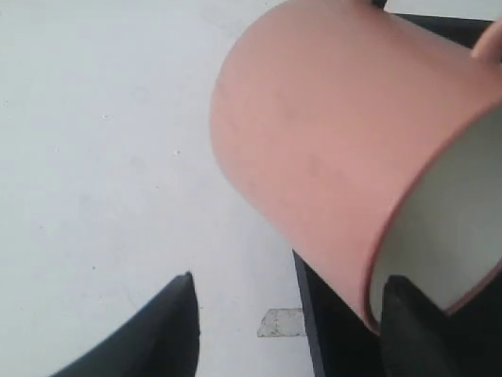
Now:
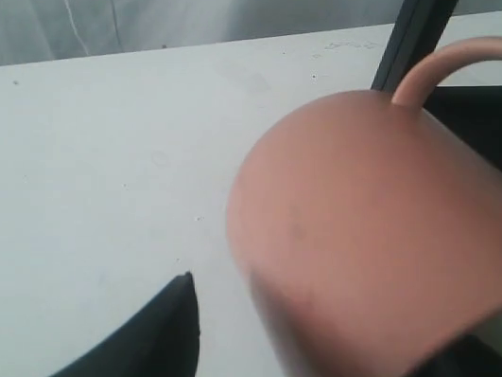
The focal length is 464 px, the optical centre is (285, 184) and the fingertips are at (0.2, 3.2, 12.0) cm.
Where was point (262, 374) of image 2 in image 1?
[240, 291]
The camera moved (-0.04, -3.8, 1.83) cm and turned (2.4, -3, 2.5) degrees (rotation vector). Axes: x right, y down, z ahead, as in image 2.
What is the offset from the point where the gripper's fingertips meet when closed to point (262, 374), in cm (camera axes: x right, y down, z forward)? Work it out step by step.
Match in image 1: (240, 291)
Lens distortion: small
Corrected for the turn = (240, 291) rotated by (-2.4, 3, -2.5) degrees = (269, 313)
Disparity in y = 313 - 374 = -61 px
Pixels from centre = 313 - 184 = 129 px
Depth = (focal length * move down - pixels from centre * move ahead) / disparity = (464 * (-3.8) - 129 * 1.83) / (-61) = (-1763.2 - 236.07) / (-61) = -1999.27 / (-61) = 32.8 cm
Right of the camera = (x - centre x) * depth / focal length = (262 - 285) * 32.8 / 464 = -1.6 cm
Down from the camera = (y - centre y) * depth / focal length = (374 - 184) * 32.8 / 464 = 13.4 cm
From the fingertips = (right, down, depth) - fingertips = (-1.6, 13.4, 32.8) - (0.2, 3.2, 12.0) = (-1.8, 10.2, 20.8) cm
Is that point where the fingertips would close? no
